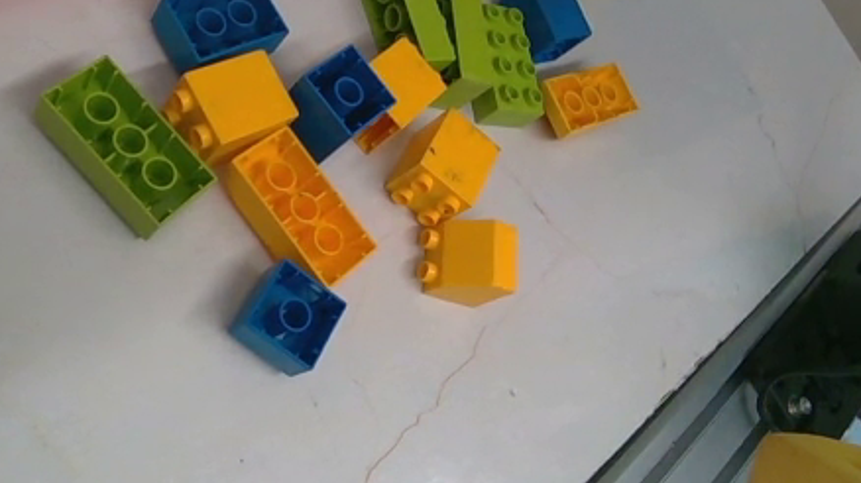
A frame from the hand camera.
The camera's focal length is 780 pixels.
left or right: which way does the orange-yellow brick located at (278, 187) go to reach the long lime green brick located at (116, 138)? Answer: left
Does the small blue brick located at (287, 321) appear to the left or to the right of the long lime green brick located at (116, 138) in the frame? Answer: right
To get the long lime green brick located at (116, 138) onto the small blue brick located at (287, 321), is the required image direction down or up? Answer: down
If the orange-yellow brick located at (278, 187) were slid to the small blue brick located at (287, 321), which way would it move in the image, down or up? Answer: down
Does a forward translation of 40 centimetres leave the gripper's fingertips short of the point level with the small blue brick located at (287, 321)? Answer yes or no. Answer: no
